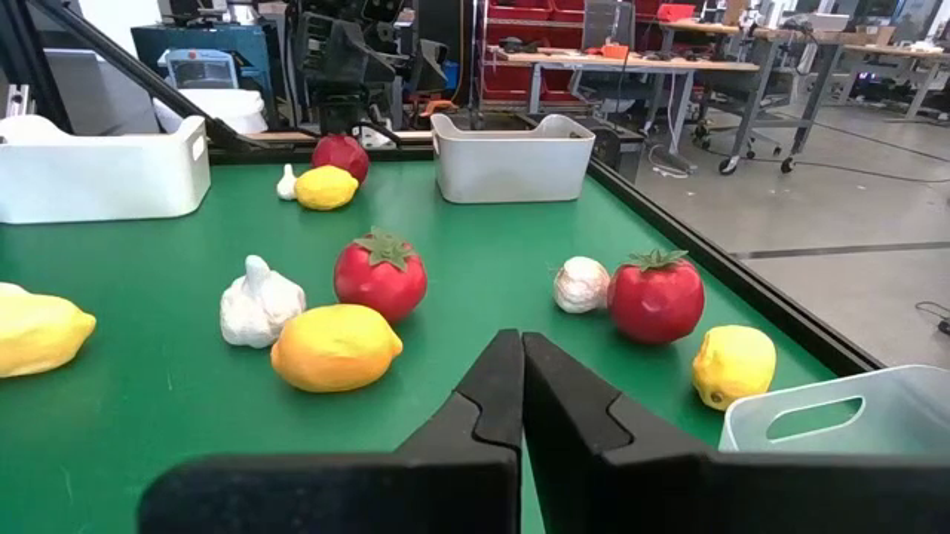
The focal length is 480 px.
If the yellow fruit at (337,346) and the garlic bulb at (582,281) were accidentally swapped, on which side of the garlic bulb would the yellow fruit at (337,346) then be, left or right? right
Counting sideways only, which of the yellow fruit at (337,346) or the garlic bulb sits farther from the left side of the frame? the garlic bulb
If I flick the tomato at (655,291) sideways toward whichever left-or-right border of the image is closest, does it go left or right? right
Would shoving the tomato at (655,291) rightward bring it closer to the middle of the picture? no
